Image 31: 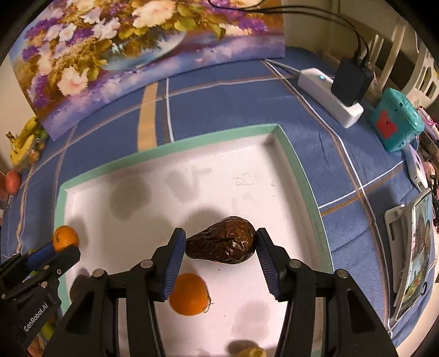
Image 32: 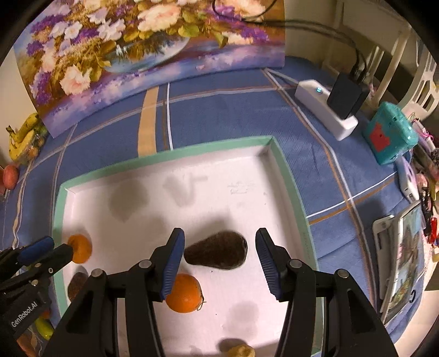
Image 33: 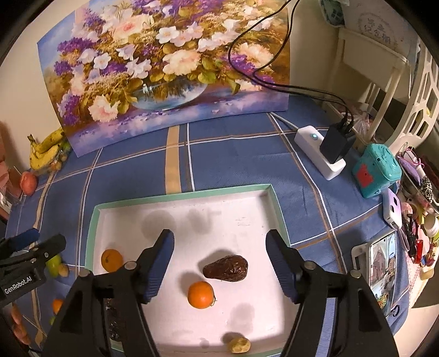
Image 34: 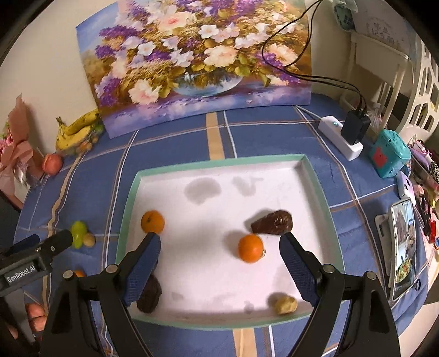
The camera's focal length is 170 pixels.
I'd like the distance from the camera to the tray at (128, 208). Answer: roughly 9.1 inches
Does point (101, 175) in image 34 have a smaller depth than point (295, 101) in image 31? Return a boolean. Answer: false
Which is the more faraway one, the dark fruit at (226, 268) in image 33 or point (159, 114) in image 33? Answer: point (159, 114) in image 33
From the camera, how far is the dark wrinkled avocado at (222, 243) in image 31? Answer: roughly 3.9 inches
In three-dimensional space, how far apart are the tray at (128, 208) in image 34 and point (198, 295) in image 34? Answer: roughly 6.4 inches
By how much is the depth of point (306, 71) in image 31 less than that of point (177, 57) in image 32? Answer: 1.4 inches
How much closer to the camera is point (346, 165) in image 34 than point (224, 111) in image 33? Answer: 3.7 inches
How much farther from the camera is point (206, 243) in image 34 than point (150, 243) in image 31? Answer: 2.7 inches
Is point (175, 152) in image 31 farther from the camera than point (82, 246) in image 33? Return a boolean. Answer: false
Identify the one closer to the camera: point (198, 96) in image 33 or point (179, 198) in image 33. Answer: point (179, 198) in image 33
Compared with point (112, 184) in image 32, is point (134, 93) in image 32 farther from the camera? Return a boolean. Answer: true
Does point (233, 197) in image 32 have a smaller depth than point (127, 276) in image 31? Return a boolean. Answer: false
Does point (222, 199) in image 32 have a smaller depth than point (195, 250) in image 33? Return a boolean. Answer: true
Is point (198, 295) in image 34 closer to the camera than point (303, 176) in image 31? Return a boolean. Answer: false
